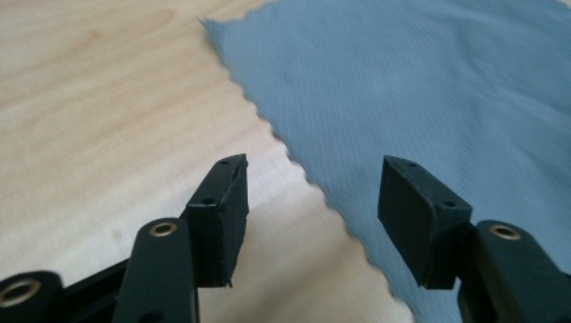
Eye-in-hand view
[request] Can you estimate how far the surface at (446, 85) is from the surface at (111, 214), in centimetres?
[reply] 17.5
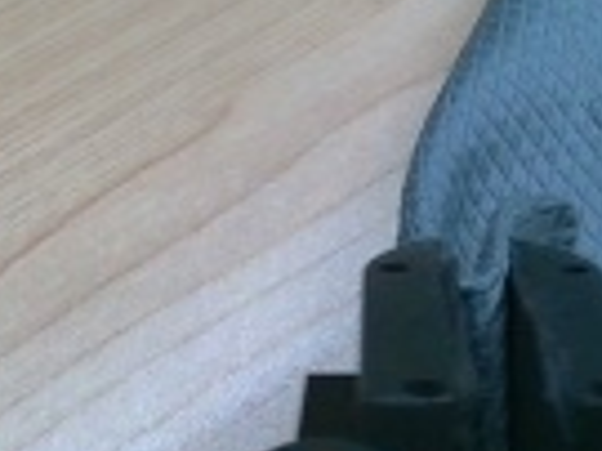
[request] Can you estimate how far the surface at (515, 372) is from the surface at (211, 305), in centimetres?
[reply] 6.1
